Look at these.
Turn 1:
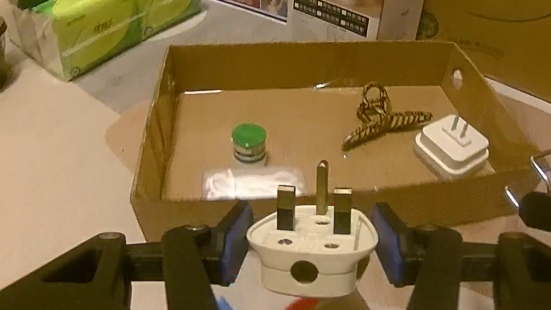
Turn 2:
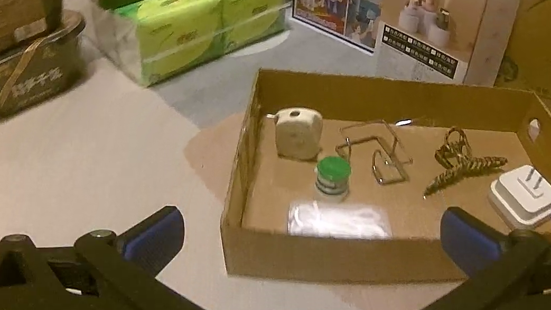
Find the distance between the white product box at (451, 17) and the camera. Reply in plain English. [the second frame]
The white product box at (451, 17) appears at a camera distance of 40.1 cm.
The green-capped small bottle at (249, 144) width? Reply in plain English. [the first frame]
The breadth of the green-capped small bottle at (249, 144) is about 2.9 cm.
